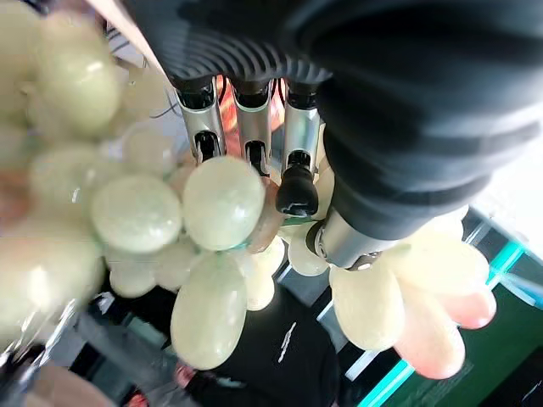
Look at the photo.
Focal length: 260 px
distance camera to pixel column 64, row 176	11.4 cm
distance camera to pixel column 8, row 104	12.2 cm
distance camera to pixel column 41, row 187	11.2 cm
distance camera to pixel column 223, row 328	10.3 cm
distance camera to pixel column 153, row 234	10.3 cm
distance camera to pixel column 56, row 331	10.3 cm
